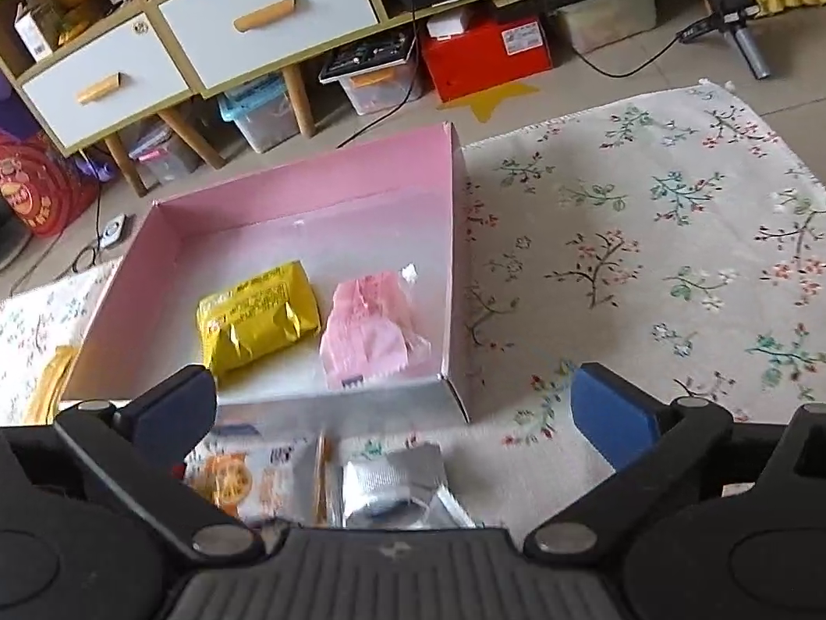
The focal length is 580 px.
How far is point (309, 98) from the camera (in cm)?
116.6
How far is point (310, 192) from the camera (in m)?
0.414
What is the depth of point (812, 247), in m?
0.252
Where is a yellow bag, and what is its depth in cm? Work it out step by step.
Location: (265, 311)
Edge pixels: (201, 342), (314, 294)
Apparent size = sqrt((314 - 201)^2 + (342 - 294)^2) = 123 px
Actual size ≈ 7.5 cm
Depth = focal length * actual size / apparent size = 580 * 7.5 / 123 = 35.4 cm
